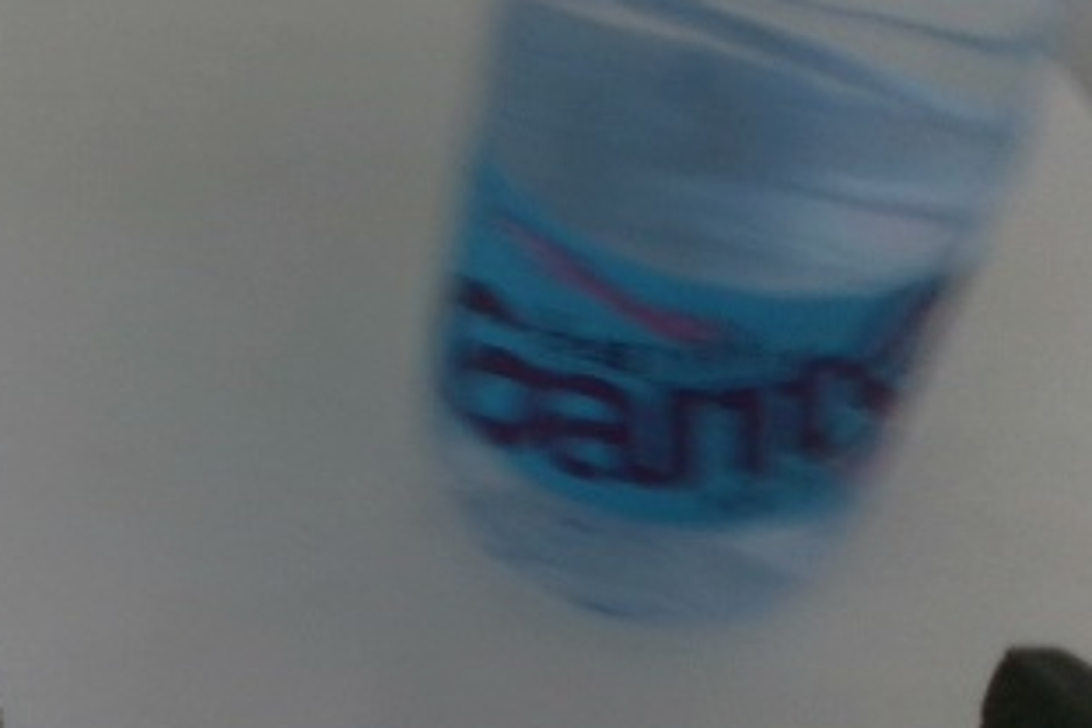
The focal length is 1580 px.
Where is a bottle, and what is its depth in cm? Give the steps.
Position in the image: (666, 383)
Edges: (492, 47), (995, 210)
Size in pixels = √((995 − 492)² + (210 − 47)²) = 529 px
Actual size ≈ 6.5 cm
Depth = focal length × actual size / size in pixels = 1580 × 6.5 / 529 = 19.4 cm
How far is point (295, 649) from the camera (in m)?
0.209
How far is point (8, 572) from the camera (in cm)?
21.5
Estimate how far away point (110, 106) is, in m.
0.314
